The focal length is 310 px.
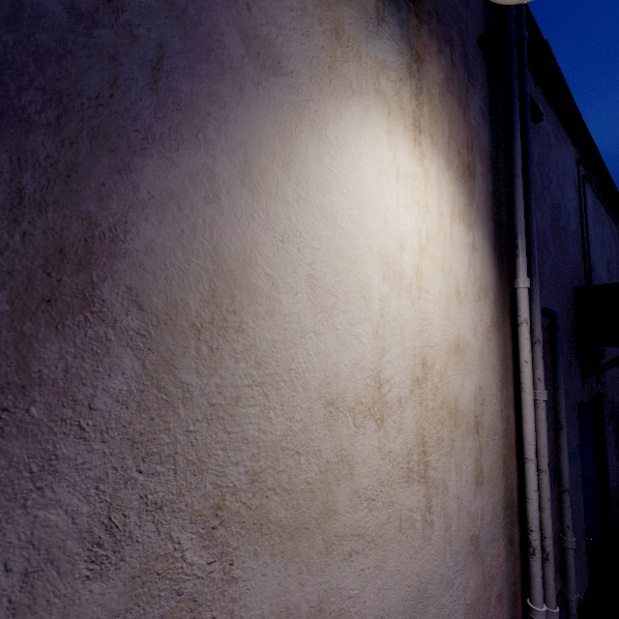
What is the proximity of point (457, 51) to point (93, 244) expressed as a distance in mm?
1966

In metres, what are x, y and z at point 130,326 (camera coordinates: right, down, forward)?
(-0.34, 0.03, 0.58)

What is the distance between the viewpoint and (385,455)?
102 cm

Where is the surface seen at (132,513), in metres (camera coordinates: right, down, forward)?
(-0.33, 0.37, 0.57)

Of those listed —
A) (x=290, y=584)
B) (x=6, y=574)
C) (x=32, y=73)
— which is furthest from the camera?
(x=290, y=584)

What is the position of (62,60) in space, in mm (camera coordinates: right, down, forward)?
(-437, -440, 547)

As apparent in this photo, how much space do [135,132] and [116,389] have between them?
0.50m

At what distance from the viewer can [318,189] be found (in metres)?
0.91

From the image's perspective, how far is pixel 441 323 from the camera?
4.29 ft

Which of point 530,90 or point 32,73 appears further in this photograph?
point 530,90

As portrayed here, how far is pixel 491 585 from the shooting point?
1.44 metres

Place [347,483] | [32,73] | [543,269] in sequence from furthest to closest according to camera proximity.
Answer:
[543,269] > [347,483] > [32,73]

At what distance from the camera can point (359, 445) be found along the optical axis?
95 cm

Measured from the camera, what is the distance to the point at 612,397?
3713mm

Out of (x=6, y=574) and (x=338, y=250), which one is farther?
(x=338, y=250)

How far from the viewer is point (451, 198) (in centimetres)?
144

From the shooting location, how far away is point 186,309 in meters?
0.65

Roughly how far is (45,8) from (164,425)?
2.54ft

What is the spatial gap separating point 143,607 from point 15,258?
0.65m

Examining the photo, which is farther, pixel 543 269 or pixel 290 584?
pixel 543 269

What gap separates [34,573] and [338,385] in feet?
2.28

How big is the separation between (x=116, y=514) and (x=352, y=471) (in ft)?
2.01

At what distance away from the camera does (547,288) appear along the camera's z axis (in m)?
2.32
